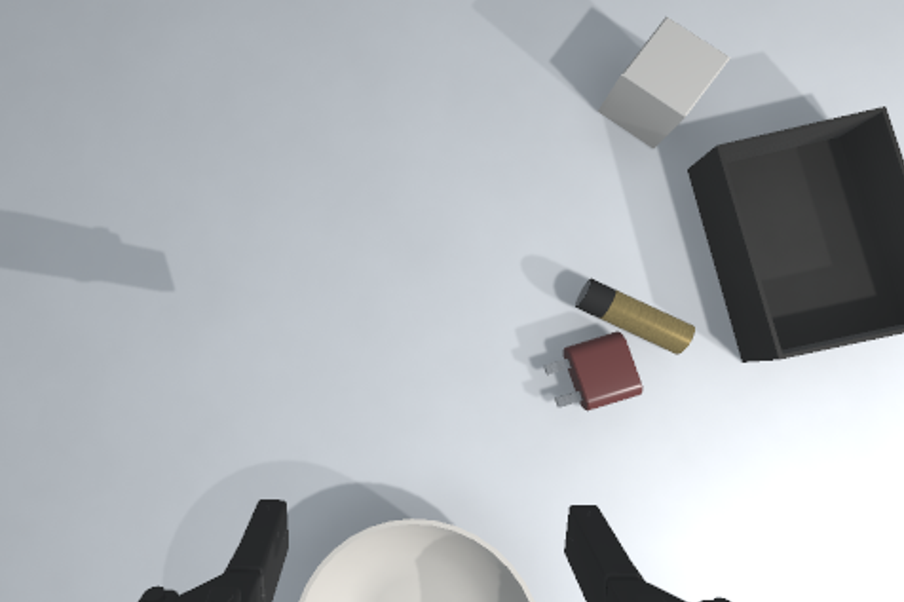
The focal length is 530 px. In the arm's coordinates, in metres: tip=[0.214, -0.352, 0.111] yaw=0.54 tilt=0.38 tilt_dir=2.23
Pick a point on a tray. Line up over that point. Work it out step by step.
Tray: at (811, 236)
Spot straight below the gripper: (423, 447)
Gap right in the picture ~ 0.252 m
Gap up in the picture ~ 0.142 m
Picture right, in the arm's axes = (cos(yaw), sin(yaw)) = (cos(0.54), sin(0.54)) = (0.858, 0.514)
Picture up, in the arm's axes = (-sin(yaw), cos(yaw)) = (-0.514, 0.858)
Move = gap right * picture right + gap up * picture up = 0.252 * (0.858, 0.514) + 0.142 * (-0.514, 0.858) = (0.143, 0.251) m
New position = tip + move = (0.214, -0.352) + (0.143, 0.251) = (0.357, -0.101) m
Length of the move = sqrt(0.143**2 + 0.251**2) = 0.289 m
Already lined up (within 0.02 m)? 0.289 >= 0.02, so no
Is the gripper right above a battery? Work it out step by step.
Battery: at (635, 316)
Spot straight below the gripper: (423, 447)
Gap right in the picture ~ 0.131 m
Gap up in the picture ~ 0.087 m
Picture right, in the arm's axes = (cos(yaw), sin(yaw)) = (cos(0.54), sin(0.54)) = (0.858, 0.514)
Picture up, in the arm's axes = (-sin(yaw), cos(yaw)) = (-0.514, 0.858)
Move = gap right * picture right + gap up * picture up = 0.131 * (0.858, 0.514) + 0.087 * (-0.514, 0.858) = (0.068, 0.142) m
New position = tip + move = (0.214, -0.352) + (0.068, 0.142) = (0.282, -0.210) m
Length of the move = sqrt(0.068**2 + 0.142**2) = 0.157 m
Lined up (within 0.02 m)? 0.157 >= 0.02, so no
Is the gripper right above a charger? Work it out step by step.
Charger: at (599, 373)
Spot straight below the gripper: (423, 447)
Gap right in the picture ~ 0.109 m
Gap up in the picture ~ 0.051 m
Picture right, in the arm's axes = (cos(yaw), sin(yaw)) = (cos(0.54), sin(0.54)) = (0.858, 0.514)
Picture up, in the arm's axes = (-sin(yaw), cos(yaw)) = (-0.514, 0.858)
Move = gap right * picture right + gap up * picture up = 0.109 * (0.858, 0.514) + 0.051 * (-0.514, 0.858) = (0.067, 0.100) m
New position = tip + move = (0.214, -0.352) + (0.067, 0.100) = (0.281, -0.252) m
Length of the move = sqrt(0.067**2 + 0.100**2) = 0.120 m
Lined up (within 0.02 m)? 0.120 >= 0.02, so no
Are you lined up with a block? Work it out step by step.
Block: at (663, 82)
Spot straight below the gripper: (423, 447)
Gap right in the picture ~ 0.141 m
Gap up in the picture ~ 0.224 m
Picture right, in the arm's axes = (cos(yaw), sin(yaw)) = (cos(0.54), sin(0.54)) = (0.858, 0.514)
Picture up, in the arm's axes = (-sin(yaw), cos(yaw)) = (-0.514, 0.858)
Move = gap right * picture right + gap up * picture up = 0.141 * (0.858, 0.514) + 0.224 * (-0.514, 0.858) = (0.006, 0.265) m
New position = tip + move = (0.214, -0.352) + (0.006, 0.265) = (0.220, -0.087) m
Length of the move = sqrt(0.006**2 + 0.265**2) = 0.265 m
Lined up (within 0.02 m)? 0.265 >= 0.02, so no
